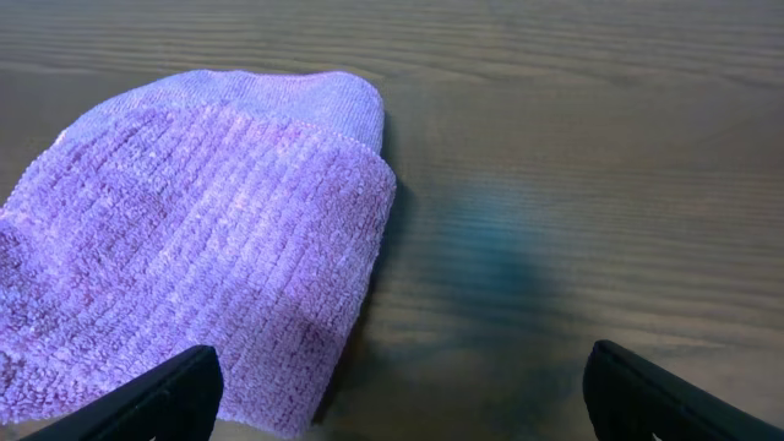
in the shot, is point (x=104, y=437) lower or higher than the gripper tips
Lower
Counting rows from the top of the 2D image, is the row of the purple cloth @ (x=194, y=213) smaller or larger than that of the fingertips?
Smaller
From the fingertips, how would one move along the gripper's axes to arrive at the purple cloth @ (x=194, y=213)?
Left by 81 millimeters / up by 5 millimeters / forward by 74 millimeters
